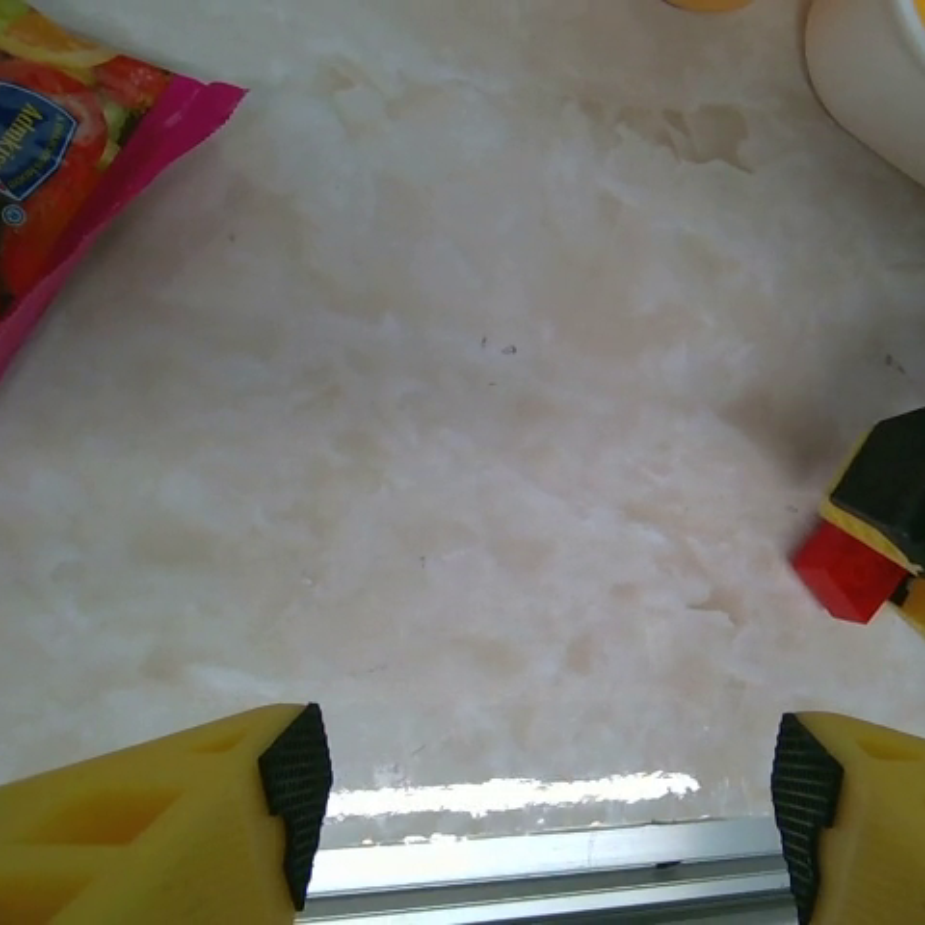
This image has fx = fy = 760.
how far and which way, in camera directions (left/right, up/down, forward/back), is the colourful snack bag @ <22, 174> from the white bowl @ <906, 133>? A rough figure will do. left by 29 cm, down by 6 cm and back by 11 cm
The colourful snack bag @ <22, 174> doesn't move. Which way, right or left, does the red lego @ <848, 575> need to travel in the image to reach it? left
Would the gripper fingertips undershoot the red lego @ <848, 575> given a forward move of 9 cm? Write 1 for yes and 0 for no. 1
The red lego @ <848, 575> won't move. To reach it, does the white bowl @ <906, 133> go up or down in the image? down
